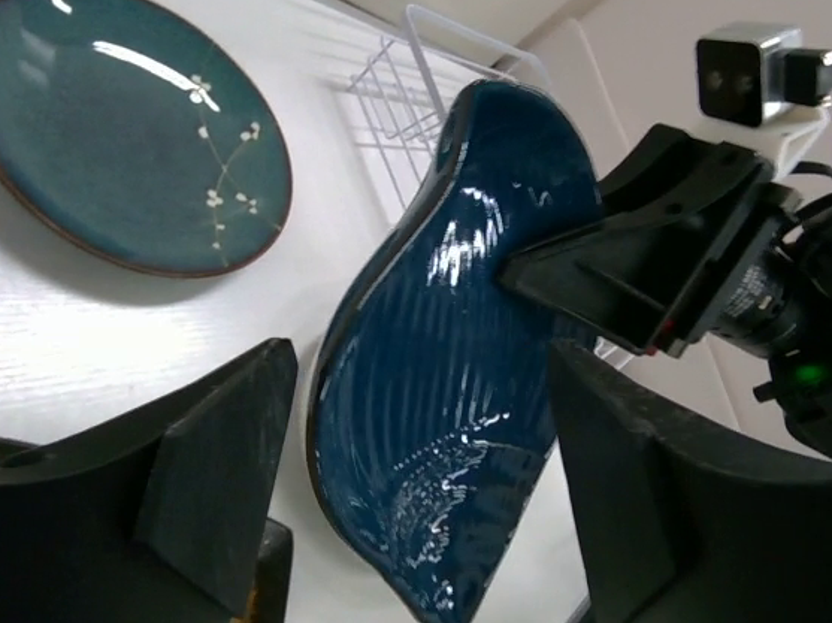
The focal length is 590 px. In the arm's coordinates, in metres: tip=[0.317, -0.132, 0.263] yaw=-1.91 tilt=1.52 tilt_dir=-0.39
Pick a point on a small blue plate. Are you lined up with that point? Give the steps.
Small blue plate: at (429, 429)
Spot straight below the gripper: (55, 514)
Error right in the image ≈ 0.061 m
Error up in the image ≈ 0.009 m
Image right, in the arm's axes = (cos(yaw), sin(yaw)) = (cos(-1.91), sin(-1.91)) = (-0.333, -0.943)
Image up, in the arm's axes = (-sin(yaw), cos(yaw)) = (0.943, -0.333)
Move = error right × image right + error up × image up = 0.061 × (-0.333, -0.943) + 0.009 × (0.943, -0.333) = (-0.012, -0.061) m
Goal = tip + move = (0.317, -0.132) + (-0.012, -0.061) = (0.305, -0.193) m
Length of the move = √((-0.012)² + (-0.061)²) = 0.062 m
Lined up (within 0.02 m)? 0.062 ≥ 0.02, so no
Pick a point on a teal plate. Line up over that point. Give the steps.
Teal plate: at (111, 115)
Spot straight below the gripper: (55, 514)
Error right in the image ≈ -0.056 m (measured parallel to the ground, though from here the point appears right of the landing spot)
Error up in the image ≈ 0.239 m
Image right, in the arm's axes = (cos(yaw), sin(yaw)) = (cos(-1.91), sin(-1.91)) = (-0.333, -0.943)
Image up, in the arm's axes = (-sin(yaw), cos(yaw)) = (0.943, -0.333)
Move = error right × image right + error up × image up = -0.056 × (-0.333, -0.943) + 0.239 × (0.943, -0.333) = (0.244, -0.027) m
Goal = tip + move = (0.317, -0.132) + (0.244, -0.027) = (0.561, -0.159) m
Length of the move = √(0.244² + (-0.027)²) = 0.245 m
Lined up before moving (within 0.02 m)? 0.245 ≥ 0.02, so no
